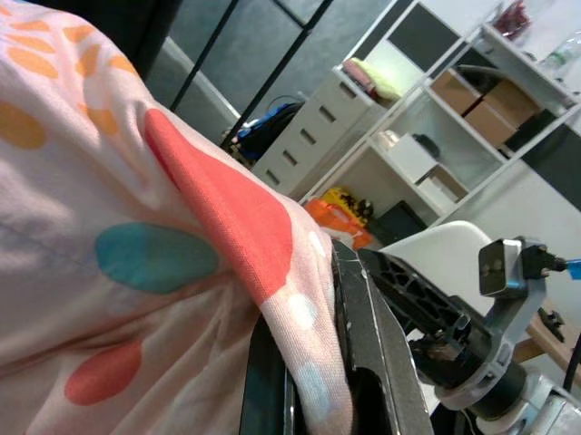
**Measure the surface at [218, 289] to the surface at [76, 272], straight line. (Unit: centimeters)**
Estimated: 3.6 cm.

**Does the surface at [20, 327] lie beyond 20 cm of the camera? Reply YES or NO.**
NO

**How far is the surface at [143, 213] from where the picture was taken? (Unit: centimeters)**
It's about 9.1 cm away.

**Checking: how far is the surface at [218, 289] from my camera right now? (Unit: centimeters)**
About 9.6 cm from the camera.

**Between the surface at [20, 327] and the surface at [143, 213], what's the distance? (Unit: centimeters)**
Roughly 4.6 cm in a straight line.

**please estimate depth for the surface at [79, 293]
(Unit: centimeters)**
It's 9.5 cm away.

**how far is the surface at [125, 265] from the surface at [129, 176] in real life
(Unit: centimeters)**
Straight line: 2.4 cm.

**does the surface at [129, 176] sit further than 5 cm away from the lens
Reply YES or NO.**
YES

